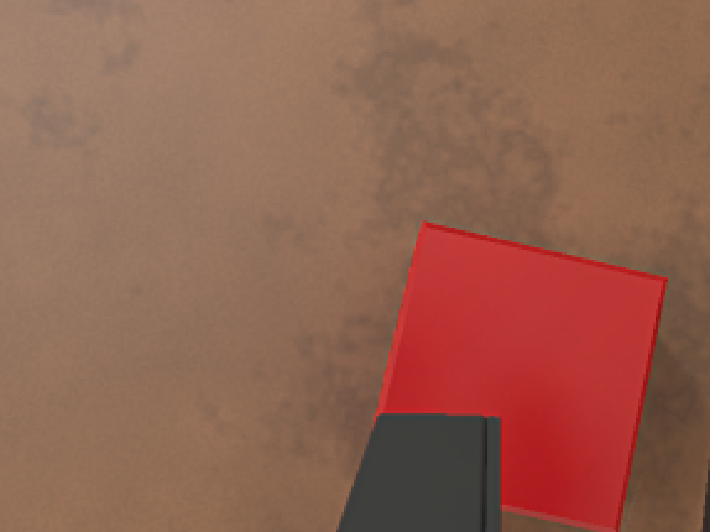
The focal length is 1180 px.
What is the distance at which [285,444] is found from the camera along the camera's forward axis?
221mm

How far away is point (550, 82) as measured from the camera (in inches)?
8.82

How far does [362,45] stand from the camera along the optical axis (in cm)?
22.6

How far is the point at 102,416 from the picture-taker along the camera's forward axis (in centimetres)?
22.2

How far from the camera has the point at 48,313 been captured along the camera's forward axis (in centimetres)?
22.4

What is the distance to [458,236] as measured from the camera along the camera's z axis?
18.3cm

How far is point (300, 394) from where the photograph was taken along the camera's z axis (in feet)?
0.727

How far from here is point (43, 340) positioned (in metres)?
0.224

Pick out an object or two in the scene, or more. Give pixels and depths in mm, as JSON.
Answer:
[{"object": "cube", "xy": [530, 364], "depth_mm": 181}]
